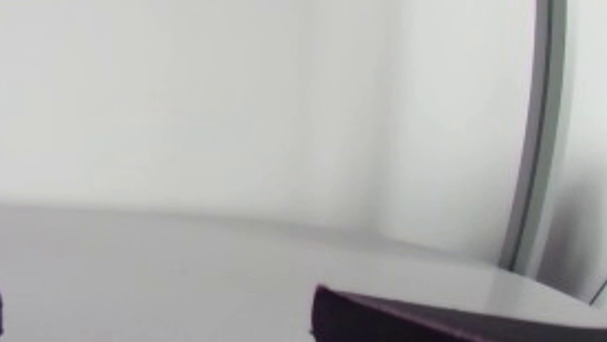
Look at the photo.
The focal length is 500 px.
> As seen in the photo, which lies farther from the camera: pixel (45, 54) or pixel (327, 142)? Use a full sentence.
Measured from the camera, the farther of pixel (45, 54) and pixel (327, 142) is pixel (327, 142).
> Pixel (327, 142) from pixel (367, 124), distance in meters? Round it. Use a full sentence.
The actual distance between pixel (327, 142) and pixel (367, 124) is close to 0.08m.
> distance camera pixel (477, 12)
Use meters. Round it. Use a full sentence.
Pixel (477, 12) has a depth from the camera of 0.88m.
